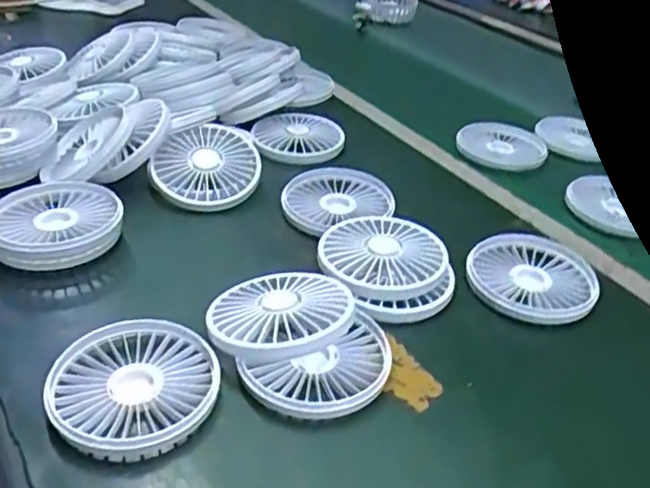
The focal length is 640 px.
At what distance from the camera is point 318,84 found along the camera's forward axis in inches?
27.92

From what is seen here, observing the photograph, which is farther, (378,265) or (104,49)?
(104,49)

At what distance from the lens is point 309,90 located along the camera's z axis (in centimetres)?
69.6

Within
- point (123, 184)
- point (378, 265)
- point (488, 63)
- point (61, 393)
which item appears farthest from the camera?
point (488, 63)

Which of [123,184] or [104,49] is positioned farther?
[104,49]

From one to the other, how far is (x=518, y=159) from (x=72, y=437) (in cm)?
49.4

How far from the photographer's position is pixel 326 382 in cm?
37.1

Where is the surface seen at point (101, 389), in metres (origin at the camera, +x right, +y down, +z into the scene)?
(-0.121, 0.079, 0.348)

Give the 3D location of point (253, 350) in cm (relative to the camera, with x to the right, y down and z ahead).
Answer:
(-4.0, 6.0, 36.0)

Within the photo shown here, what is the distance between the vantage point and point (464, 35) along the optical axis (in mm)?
1049

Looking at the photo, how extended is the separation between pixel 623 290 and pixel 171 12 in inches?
28.24

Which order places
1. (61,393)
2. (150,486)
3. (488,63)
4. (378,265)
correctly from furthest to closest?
(488,63), (378,265), (61,393), (150,486)

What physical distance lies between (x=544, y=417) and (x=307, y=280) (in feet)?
0.53

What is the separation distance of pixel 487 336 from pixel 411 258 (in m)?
0.07

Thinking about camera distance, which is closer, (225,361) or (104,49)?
(225,361)

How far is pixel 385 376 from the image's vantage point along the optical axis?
1.205ft

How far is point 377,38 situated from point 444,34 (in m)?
0.11

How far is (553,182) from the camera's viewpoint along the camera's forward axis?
614mm

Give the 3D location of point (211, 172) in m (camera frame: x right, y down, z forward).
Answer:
(-0.094, -0.060, 0.533)

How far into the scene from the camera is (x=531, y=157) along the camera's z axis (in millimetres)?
649

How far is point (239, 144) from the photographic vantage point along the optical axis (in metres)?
0.55

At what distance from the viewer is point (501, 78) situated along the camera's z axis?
1.04m

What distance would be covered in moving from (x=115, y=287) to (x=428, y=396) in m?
0.22
